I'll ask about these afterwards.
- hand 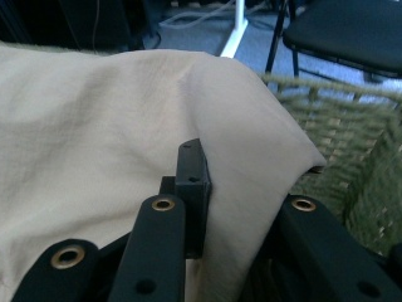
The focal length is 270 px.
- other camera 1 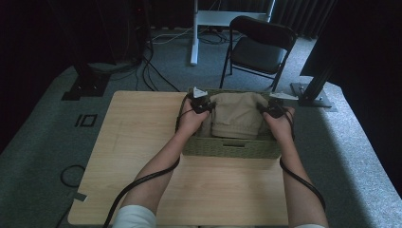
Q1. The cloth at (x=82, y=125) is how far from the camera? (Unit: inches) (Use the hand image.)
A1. Approximately 6.1 inches.

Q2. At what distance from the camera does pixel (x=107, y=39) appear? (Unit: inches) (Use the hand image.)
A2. Approximately 56.3 inches.

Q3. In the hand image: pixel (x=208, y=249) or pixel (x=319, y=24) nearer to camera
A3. Pixel (x=208, y=249).

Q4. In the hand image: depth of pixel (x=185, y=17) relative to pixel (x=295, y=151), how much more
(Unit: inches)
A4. Approximately 71.0 inches.

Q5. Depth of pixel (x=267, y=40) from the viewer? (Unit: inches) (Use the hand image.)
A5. Approximately 63.8 inches.

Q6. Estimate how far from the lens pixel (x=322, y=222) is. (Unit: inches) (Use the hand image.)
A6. Approximately 2.7 inches.

